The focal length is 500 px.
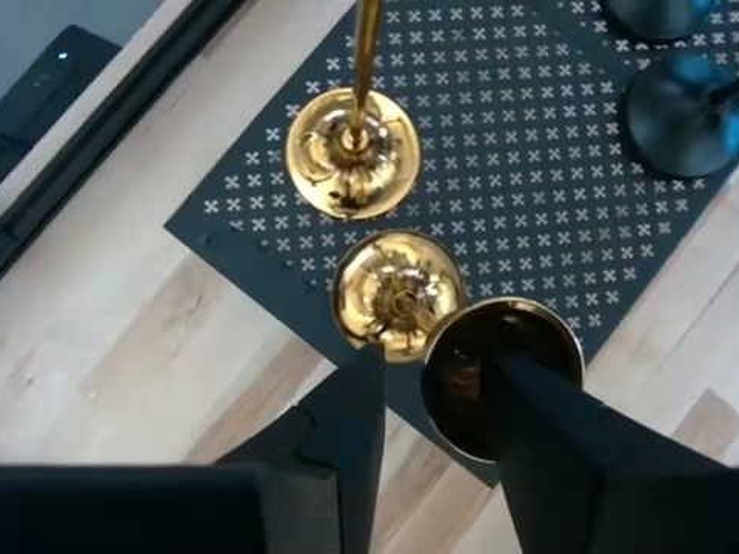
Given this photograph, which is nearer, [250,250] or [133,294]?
[250,250]

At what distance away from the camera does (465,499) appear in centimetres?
39.2

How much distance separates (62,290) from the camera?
38.8 centimetres

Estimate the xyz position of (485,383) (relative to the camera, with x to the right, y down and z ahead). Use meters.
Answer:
(0.024, 0.022, 0.099)

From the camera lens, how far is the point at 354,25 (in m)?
0.261

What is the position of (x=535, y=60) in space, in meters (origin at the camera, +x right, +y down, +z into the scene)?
(0.090, -0.117, 0.266)

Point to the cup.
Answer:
(462,376)

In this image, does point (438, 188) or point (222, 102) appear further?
point (222, 102)

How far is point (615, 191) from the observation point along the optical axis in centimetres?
26.5

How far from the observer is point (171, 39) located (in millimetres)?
380

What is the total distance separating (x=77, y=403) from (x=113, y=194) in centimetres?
16.2

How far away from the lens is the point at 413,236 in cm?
25.4

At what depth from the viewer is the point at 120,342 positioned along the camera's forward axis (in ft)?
1.274

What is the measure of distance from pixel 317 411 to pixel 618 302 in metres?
0.237

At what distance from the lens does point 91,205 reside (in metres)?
0.390

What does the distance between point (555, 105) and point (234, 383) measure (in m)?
0.298

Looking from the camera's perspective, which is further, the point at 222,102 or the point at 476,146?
the point at 222,102

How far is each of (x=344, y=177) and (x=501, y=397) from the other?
176mm
